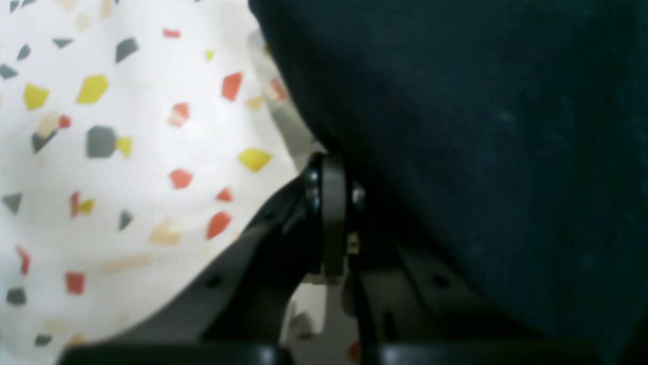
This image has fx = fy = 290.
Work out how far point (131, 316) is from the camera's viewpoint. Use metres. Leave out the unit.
0.101
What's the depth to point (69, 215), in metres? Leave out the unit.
0.105
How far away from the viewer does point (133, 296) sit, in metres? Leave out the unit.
0.102
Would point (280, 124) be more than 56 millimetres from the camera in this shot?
yes
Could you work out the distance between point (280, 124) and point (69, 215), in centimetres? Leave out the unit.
8.4
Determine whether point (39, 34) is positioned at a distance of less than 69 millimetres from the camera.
no
